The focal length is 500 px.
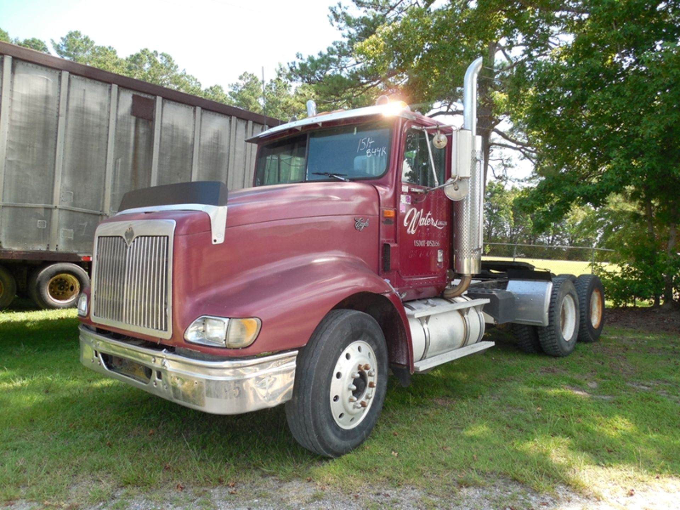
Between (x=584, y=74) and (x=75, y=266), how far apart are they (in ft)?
30.7

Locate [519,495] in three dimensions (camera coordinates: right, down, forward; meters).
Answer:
(1.07, 1.44, 3.01)

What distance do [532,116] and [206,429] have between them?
872cm

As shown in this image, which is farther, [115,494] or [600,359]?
[600,359]

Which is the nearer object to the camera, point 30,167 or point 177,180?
point 30,167

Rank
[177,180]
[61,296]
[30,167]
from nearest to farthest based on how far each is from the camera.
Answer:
[30,167]
[177,180]
[61,296]

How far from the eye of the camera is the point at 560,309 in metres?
6.67

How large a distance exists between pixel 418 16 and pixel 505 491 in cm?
1309

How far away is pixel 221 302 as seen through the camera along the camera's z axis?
9.99ft

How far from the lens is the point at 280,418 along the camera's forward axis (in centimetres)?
420

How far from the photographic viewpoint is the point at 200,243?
10.2 ft

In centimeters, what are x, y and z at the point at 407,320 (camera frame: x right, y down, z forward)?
(55, 53, 412)

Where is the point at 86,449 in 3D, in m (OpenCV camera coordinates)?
(-1.73, 1.33, 3.44)

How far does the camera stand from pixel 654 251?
10211 mm

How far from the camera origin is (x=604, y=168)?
1018 cm

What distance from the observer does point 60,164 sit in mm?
6016

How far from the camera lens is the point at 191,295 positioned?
3057 millimetres

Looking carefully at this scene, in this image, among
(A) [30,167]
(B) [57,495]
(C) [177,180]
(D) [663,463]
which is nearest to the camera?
(B) [57,495]

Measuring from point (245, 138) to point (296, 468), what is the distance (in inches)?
221

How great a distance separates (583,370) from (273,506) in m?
4.53

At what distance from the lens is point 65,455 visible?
3.33 m

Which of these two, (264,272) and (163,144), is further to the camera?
(163,144)

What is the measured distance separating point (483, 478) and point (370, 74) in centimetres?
1891
